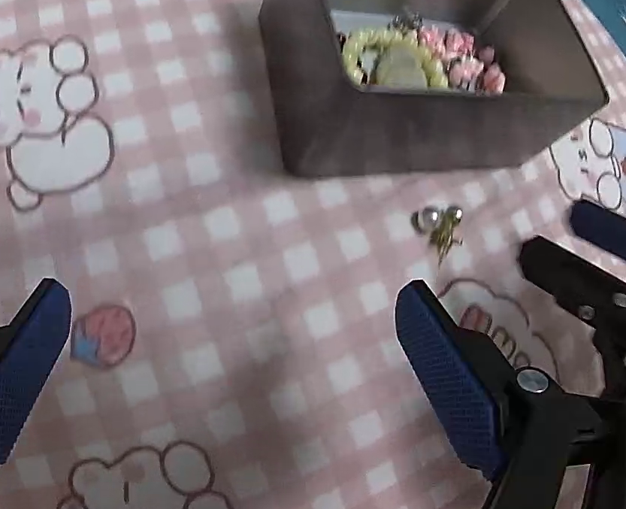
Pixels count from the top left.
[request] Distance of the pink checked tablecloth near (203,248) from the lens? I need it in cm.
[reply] Around 17 centimeters.
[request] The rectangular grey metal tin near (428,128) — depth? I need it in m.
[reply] Around 0.16 meters.
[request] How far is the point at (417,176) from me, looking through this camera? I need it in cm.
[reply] Around 21 centimeters.
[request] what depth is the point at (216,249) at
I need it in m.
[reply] Around 0.17 meters.
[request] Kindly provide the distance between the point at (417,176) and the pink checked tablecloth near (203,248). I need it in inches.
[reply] Around 4 inches.
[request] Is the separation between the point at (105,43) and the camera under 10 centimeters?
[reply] No.
